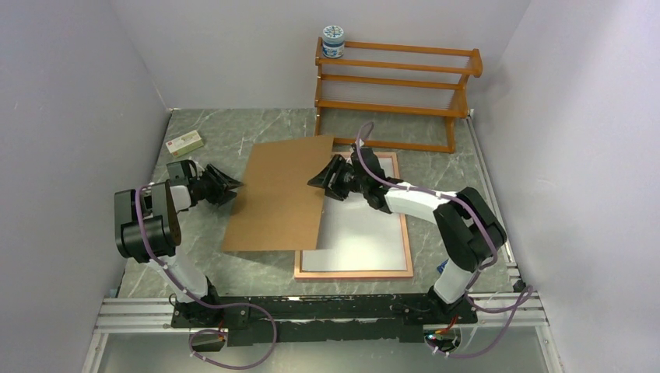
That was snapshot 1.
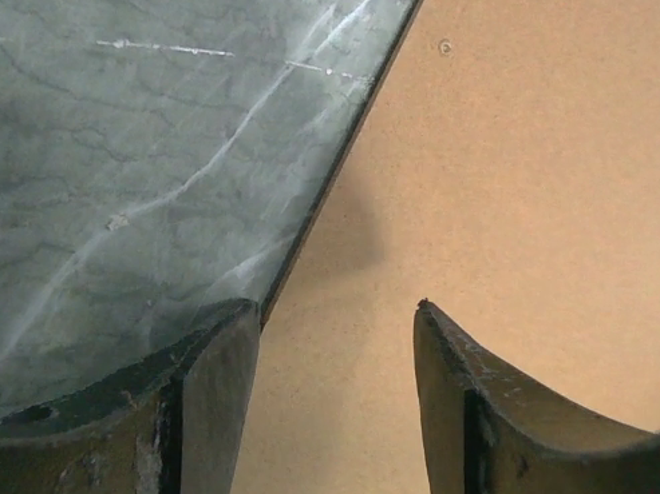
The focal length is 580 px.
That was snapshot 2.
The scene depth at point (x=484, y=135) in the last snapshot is 7.1in.
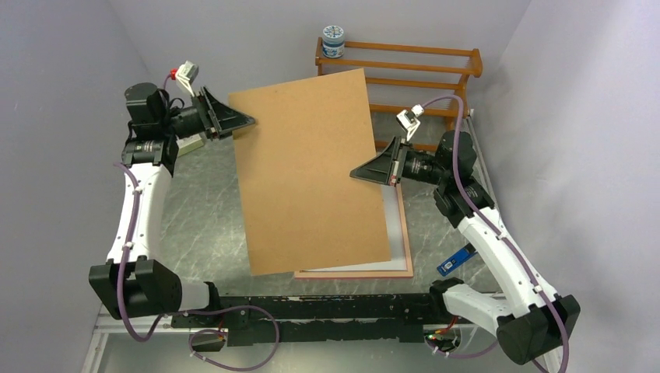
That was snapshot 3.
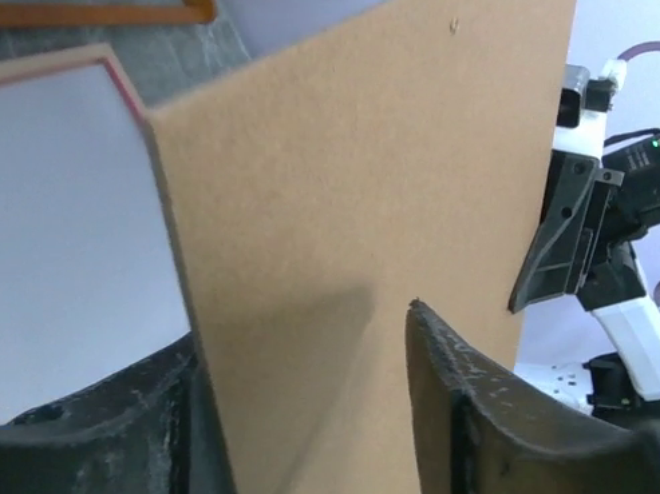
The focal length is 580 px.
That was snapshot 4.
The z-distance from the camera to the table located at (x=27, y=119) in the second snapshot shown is 3.7in.
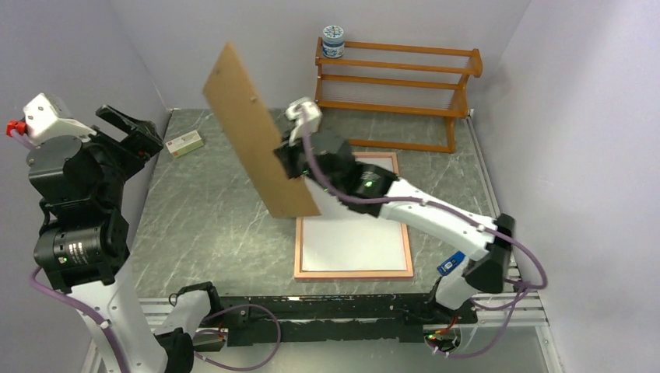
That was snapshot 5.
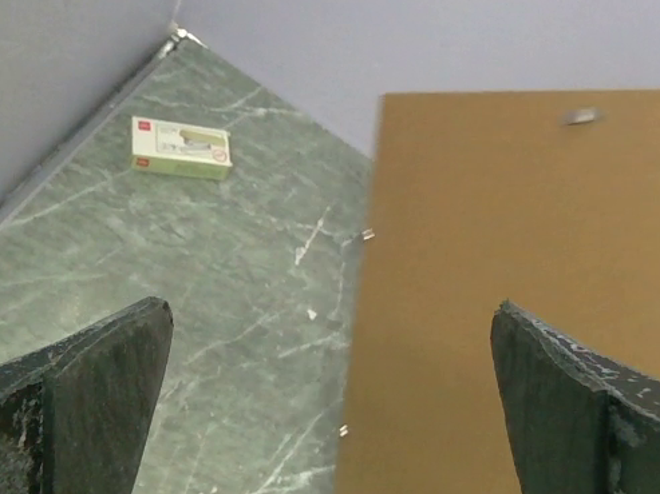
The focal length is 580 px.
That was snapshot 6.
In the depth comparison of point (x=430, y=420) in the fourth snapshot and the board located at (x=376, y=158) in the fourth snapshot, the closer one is point (x=430, y=420) in the fourth snapshot.
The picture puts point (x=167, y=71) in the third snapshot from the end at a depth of 28.4in.
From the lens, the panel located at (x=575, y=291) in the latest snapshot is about 13.0in away.
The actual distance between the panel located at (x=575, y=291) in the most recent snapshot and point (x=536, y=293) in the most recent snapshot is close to 1.0in.
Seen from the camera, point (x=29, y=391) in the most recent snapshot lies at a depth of 3.4in.
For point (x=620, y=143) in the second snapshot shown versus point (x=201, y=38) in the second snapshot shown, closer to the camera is point (x=201, y=38) in the second snapshot shown.
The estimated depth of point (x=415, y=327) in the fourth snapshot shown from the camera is 5.0in.
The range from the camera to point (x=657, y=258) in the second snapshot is 9.9in.
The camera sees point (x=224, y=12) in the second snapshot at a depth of 4.5in.
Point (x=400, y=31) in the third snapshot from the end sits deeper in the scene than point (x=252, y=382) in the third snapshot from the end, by 1.0in.
